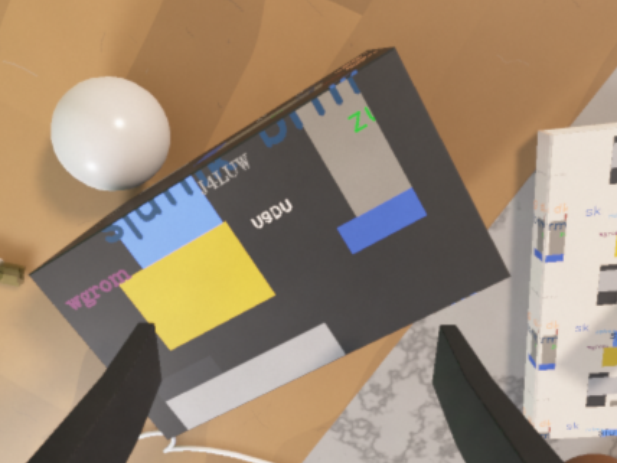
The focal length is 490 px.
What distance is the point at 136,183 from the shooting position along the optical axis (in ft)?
0.794

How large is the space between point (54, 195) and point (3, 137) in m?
0.042

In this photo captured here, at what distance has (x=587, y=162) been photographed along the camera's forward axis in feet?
0.844

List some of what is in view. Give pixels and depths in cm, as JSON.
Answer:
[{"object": "box", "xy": [281, 245], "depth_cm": 18.7}, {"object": "ball", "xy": [110, 133], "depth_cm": 21.8}, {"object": "book", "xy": [593, 281], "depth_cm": 28.0}]

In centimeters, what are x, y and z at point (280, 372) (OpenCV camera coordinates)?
(-1.2, 6.0, 20.7)

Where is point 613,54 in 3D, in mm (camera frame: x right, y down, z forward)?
(155, -90, 254)

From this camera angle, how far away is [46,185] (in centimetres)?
28.3

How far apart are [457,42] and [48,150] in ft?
0.768

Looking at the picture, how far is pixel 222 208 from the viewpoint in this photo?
0.182 metres

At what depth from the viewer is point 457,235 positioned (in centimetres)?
18.4

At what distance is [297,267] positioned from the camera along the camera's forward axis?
0.190 meters

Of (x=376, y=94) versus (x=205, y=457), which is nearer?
(x=376, y=94)

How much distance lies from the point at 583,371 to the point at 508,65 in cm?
18.7

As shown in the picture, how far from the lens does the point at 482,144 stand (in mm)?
271

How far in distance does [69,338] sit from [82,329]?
137 mm

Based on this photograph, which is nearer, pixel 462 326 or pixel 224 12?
pixel 224 12

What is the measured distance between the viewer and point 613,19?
0.816ft
